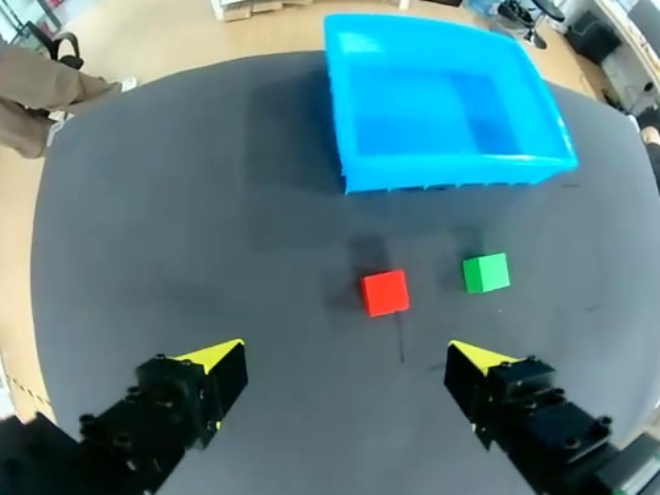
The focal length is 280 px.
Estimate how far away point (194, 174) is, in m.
0.232
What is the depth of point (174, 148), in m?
0.234
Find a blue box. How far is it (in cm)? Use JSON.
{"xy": [359, 169], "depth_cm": 17.5}
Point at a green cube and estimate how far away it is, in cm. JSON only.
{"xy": [486, 271], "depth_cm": 20.7}
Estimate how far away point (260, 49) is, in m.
1.090
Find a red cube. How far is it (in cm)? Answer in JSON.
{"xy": [384, 291], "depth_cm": 20.0}
